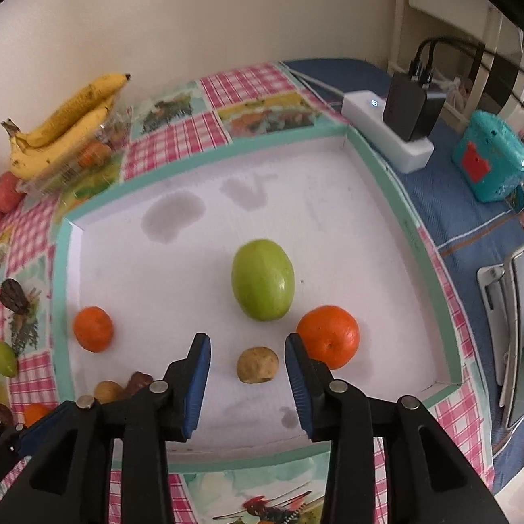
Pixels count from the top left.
Operator: To bring the small brown fruit near column 258, row 365 to the power strip, should the robot move it toward the left or the right side of the image?
Robot: right
Operator: If the fingers spread to 0.01 m, is the small brown fruit near column 258, row 365 narrow enough for them? (yes/no)
Robot: No
Operator: Which side of the image would the green fruit near column 263, row 280 move toward on its way to the power strip, the left or the right?
Robot: right
Operator: Picture-wise, is the power strip up or down from the green fruit near column 263, row 280?
Robot: up
Operator: With respect to the picture, does the small brown fruit near column 258, row 365 head down or up to reach the green fruit near column 263, row 280?
Robot: up
Operator: The orange near column 329, row 331 remains still. In the picture, must the power strip travel down or up to get to it?
Robot: down
